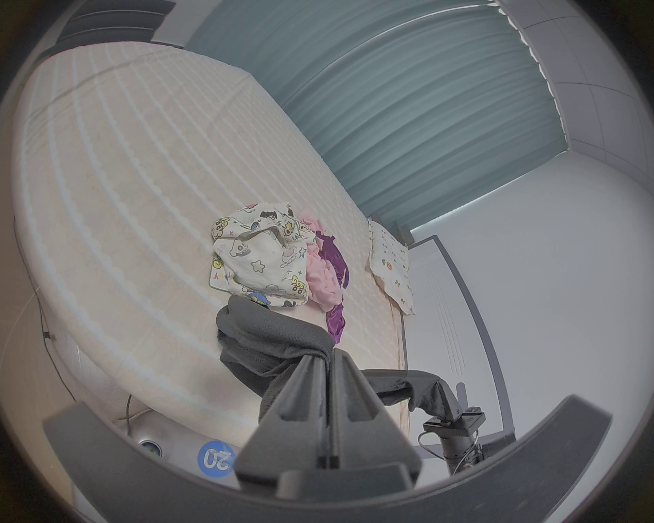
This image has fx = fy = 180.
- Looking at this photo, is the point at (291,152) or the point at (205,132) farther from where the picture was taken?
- the point at (291,152)
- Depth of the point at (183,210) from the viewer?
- 27.7 centimeters
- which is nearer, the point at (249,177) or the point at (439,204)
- the point at (249,177)
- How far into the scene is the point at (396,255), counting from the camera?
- 123.3 centimeters
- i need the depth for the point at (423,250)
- 134.8 centimeters
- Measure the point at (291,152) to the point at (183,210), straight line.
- 69.6 centimeters
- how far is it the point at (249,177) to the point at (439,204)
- 174.9 centimeters
